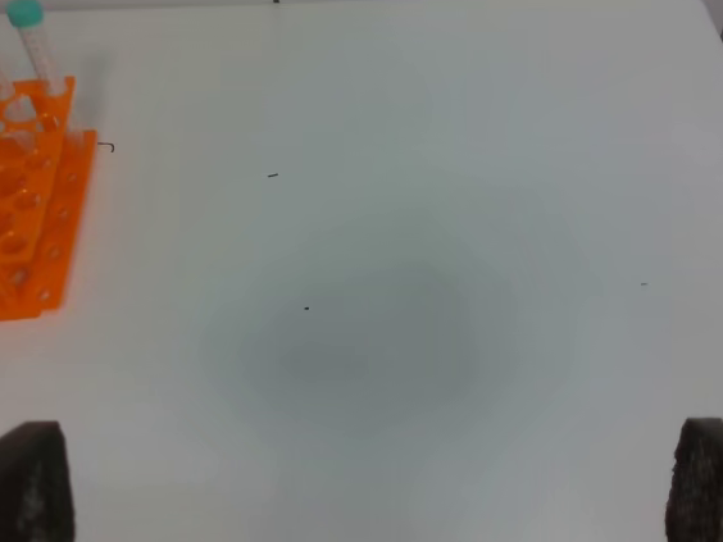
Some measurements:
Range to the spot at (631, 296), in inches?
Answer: 18.4
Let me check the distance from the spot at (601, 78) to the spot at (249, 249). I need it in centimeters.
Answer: 31.3
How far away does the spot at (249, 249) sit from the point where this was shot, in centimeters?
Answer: 50.3
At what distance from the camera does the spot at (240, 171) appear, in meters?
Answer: 0.556
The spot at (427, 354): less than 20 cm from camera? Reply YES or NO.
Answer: NO
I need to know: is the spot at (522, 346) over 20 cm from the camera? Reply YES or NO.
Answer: YES
